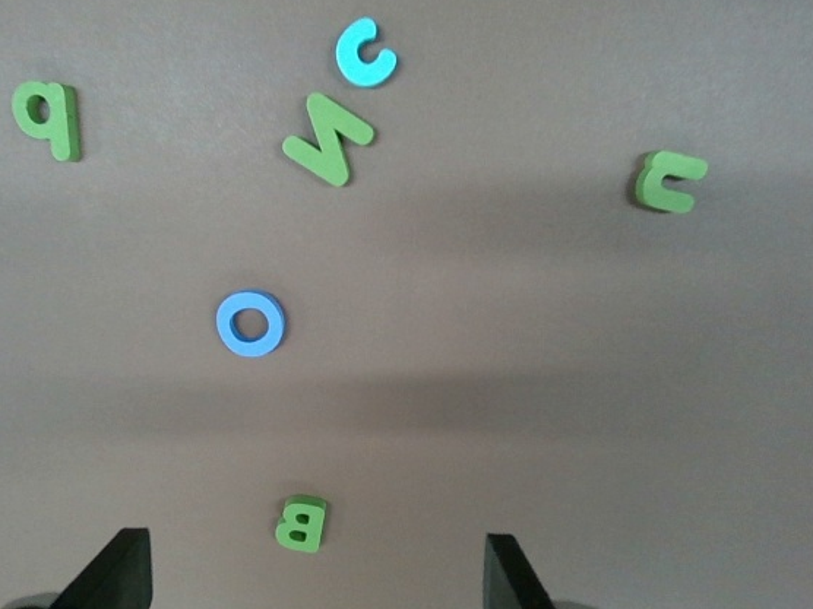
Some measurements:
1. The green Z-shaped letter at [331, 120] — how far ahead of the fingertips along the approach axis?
Roughly 9.2cm.
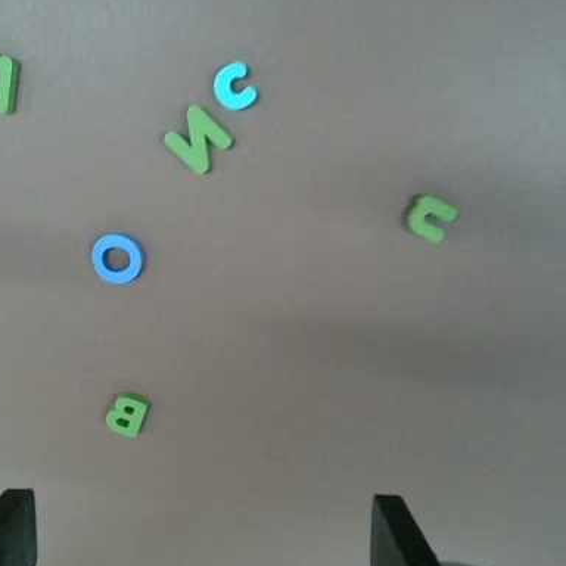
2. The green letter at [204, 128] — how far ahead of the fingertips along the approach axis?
Roughly 19.0cm.
